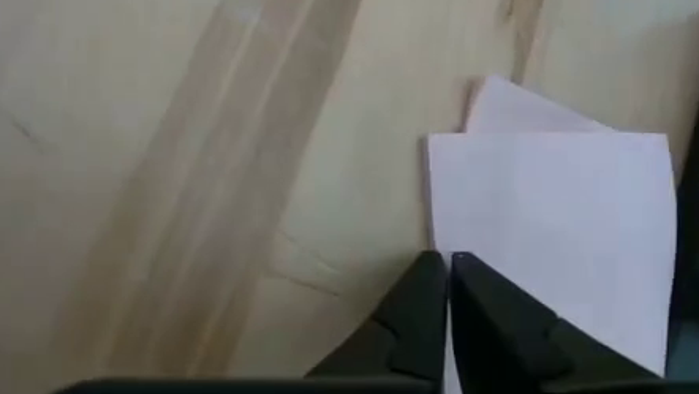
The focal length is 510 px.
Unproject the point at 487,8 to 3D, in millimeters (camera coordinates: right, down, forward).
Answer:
(31, -41, 109)

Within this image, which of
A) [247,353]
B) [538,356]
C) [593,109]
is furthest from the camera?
[593,109]

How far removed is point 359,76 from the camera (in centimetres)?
9.4

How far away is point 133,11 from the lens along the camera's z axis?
0.076m

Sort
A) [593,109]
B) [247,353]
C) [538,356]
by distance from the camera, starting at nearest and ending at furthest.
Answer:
[538,356], [247,353], [593,109]

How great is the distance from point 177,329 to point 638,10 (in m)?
0.142

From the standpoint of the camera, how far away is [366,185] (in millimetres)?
95

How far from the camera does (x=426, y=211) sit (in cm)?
10.3

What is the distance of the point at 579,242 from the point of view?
0.406ft

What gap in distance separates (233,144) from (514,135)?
64mm

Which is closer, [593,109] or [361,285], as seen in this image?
[361,285]

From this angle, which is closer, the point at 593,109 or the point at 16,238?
the point at 16,238

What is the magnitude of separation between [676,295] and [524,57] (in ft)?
0.289

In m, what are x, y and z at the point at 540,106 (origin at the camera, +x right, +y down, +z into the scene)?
(0.045, -0.021, 0.118)

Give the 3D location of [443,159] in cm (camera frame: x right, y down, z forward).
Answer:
(2.0, -0.8, 10.4)

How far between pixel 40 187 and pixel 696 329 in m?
0.165

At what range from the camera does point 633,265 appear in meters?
0.134

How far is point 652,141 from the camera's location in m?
0.139

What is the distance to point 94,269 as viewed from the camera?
0.242 ft

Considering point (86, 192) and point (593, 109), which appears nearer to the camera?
point (86, 192)

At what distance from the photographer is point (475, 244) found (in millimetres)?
108

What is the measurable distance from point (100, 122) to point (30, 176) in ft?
0.036
